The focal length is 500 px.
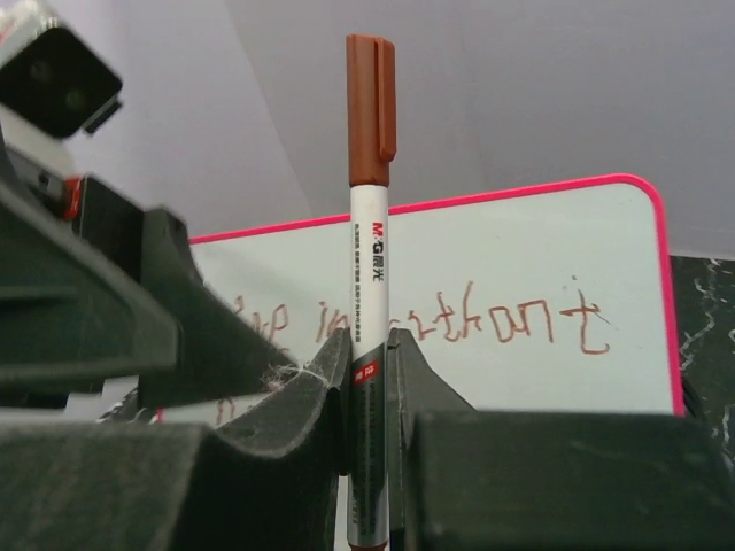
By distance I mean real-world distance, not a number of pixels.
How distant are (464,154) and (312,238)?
0.434m

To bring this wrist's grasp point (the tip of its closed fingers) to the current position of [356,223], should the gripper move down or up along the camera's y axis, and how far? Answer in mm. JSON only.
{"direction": "up", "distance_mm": 33}

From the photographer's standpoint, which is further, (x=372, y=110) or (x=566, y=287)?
(x=566, y=287)

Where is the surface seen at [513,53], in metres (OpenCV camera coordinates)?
(0.186, -0.281, 0.620)

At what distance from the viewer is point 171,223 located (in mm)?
257

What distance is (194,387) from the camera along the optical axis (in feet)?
0.731

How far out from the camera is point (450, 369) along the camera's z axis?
0.344 meters

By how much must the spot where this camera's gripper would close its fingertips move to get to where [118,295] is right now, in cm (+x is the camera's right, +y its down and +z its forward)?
(-6.8, -1.4, -1.1)

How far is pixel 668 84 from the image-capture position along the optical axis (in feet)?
1.749

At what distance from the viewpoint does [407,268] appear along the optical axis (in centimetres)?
35.9

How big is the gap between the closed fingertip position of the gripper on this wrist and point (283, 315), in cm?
26.3

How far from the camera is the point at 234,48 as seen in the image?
87.5 cm

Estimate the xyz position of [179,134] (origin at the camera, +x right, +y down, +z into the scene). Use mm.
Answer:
(-299, -225, 816)

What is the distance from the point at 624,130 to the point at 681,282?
0.198 meters

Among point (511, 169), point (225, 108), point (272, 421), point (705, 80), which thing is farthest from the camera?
point (225, 108)

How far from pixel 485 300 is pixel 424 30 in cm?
49.2

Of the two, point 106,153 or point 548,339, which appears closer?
point 548,339

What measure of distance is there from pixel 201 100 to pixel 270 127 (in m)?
0.146

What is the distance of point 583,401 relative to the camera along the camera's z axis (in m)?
0.306

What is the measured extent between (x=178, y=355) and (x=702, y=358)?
0.523m

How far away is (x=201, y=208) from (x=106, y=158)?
16.4 cm

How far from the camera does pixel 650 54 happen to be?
529 mm

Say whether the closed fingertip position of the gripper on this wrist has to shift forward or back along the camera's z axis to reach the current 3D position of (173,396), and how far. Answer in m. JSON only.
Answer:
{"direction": "forward", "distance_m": 0.075}

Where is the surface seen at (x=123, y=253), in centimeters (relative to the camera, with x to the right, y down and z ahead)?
(-11.2, -1.0, 23.5)

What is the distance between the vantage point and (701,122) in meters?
0.533

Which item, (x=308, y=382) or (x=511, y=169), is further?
(x=511, y=169)

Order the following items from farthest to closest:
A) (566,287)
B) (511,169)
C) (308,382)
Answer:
(511,169) → (566,287) → (308,382)
